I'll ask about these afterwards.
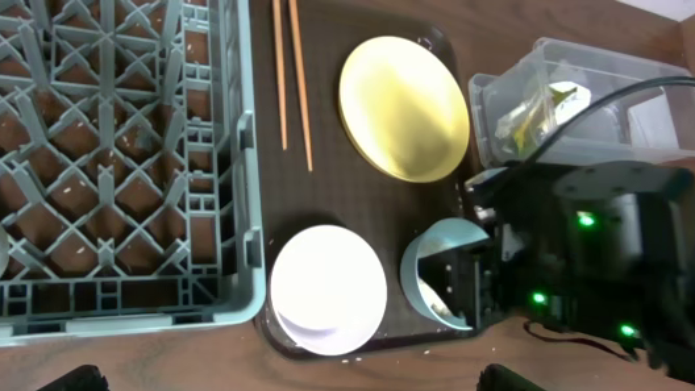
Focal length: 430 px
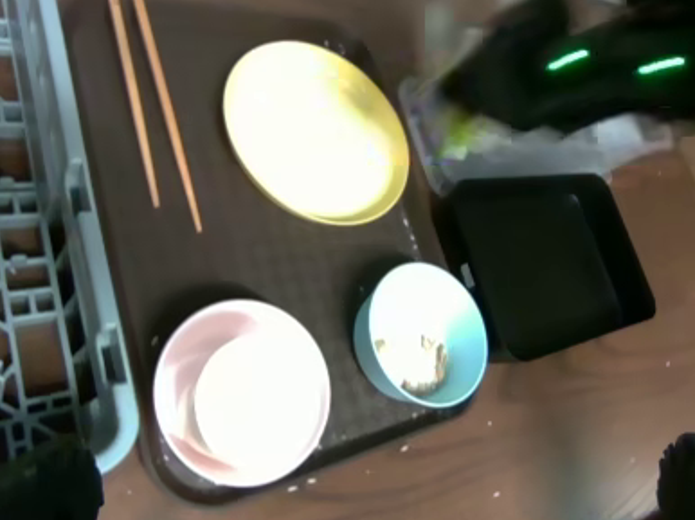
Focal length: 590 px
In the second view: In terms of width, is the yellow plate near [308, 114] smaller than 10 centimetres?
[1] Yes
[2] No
[2]
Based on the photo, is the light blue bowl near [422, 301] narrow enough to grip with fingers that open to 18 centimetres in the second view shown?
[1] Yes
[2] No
[1]
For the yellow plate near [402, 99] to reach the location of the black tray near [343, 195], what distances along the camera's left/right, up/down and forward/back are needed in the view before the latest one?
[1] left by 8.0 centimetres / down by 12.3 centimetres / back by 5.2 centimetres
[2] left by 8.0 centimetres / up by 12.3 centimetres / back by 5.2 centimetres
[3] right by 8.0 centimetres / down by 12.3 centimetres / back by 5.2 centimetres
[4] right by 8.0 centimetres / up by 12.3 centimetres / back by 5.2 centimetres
[1]
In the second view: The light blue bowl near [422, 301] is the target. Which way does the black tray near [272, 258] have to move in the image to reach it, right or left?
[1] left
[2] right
[2]
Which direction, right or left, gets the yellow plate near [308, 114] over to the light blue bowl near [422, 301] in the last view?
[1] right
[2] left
[1]
